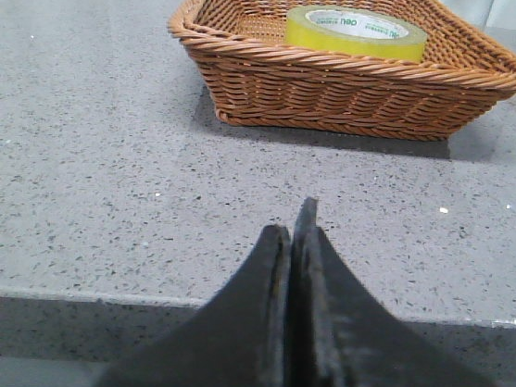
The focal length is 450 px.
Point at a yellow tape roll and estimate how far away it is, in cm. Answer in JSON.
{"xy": [361, 39], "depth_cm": 31.7}
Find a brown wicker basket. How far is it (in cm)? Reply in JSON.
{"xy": [262, 81], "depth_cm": 28.1}
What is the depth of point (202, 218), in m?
0.226
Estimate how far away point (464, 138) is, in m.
0.355
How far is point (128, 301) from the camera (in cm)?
17.8
